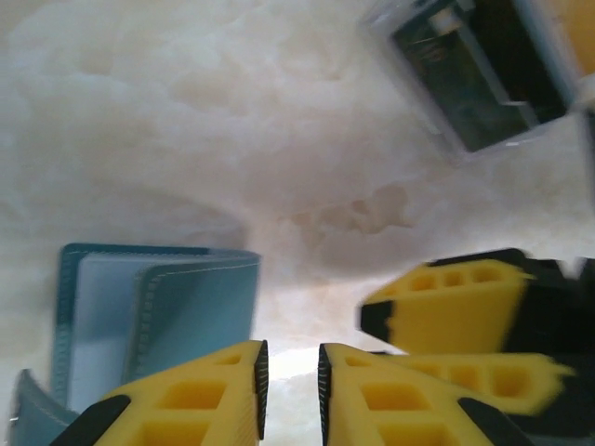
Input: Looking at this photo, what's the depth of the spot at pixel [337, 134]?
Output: Approx. 0.193m
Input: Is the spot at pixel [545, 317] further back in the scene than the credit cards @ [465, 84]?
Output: Nope
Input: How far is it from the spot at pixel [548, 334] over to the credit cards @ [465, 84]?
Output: Approx. 0.129m
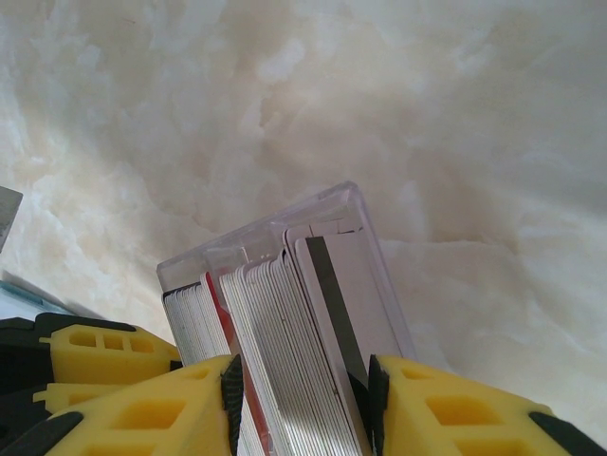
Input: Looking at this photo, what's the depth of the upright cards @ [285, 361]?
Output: Approx. 0.106m
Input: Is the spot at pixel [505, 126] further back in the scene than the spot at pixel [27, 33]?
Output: Nope
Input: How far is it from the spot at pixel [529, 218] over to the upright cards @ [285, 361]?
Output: Approx. 0.103m
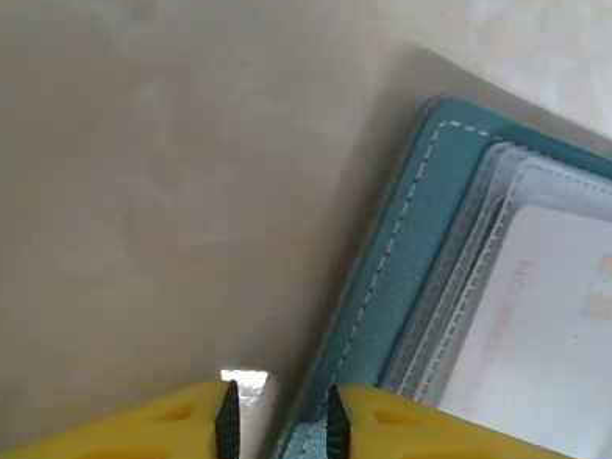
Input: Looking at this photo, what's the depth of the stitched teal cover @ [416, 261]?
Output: Approx. 0.095m
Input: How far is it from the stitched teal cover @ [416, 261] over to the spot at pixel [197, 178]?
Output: Approx. 0.036m
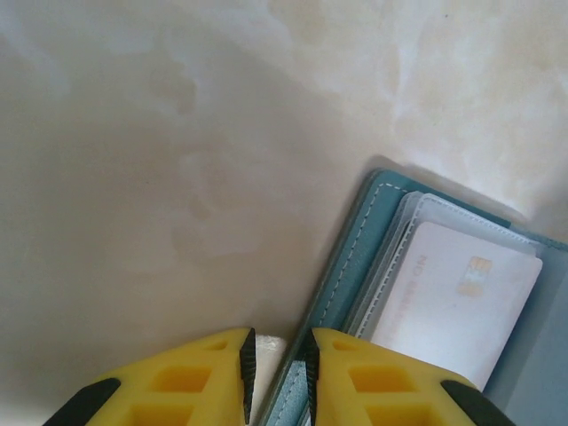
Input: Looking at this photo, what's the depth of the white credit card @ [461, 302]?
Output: Approx. 0.100m
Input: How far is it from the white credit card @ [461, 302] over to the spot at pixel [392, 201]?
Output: Approx. 0.039m
